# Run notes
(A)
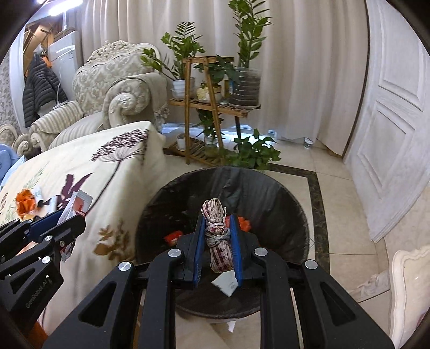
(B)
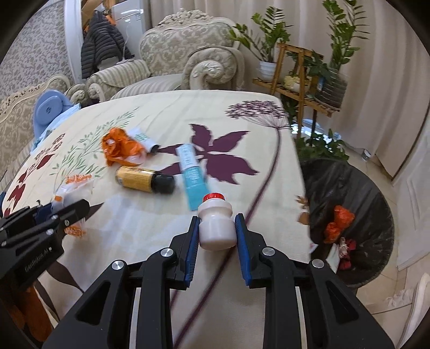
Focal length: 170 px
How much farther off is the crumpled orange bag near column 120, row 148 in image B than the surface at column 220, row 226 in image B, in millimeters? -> ~83 millimetres
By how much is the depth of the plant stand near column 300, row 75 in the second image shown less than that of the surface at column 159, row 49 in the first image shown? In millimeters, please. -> 517 millimetres
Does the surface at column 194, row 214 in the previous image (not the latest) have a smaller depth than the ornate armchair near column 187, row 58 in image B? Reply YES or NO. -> YES
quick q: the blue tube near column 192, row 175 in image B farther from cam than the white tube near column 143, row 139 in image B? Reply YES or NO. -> NO
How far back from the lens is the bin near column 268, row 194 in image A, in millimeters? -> ~292 millimetres
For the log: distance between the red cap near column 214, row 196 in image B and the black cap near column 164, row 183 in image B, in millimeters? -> ~62 millimetres
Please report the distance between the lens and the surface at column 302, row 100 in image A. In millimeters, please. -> ~1153 millimetres
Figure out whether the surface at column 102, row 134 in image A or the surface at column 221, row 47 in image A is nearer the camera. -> The surface at column 102, row 134 in image A
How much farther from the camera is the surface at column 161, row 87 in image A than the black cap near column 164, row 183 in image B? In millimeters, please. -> 952 millimetres
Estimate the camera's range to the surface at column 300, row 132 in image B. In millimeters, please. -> ~840 millimetres
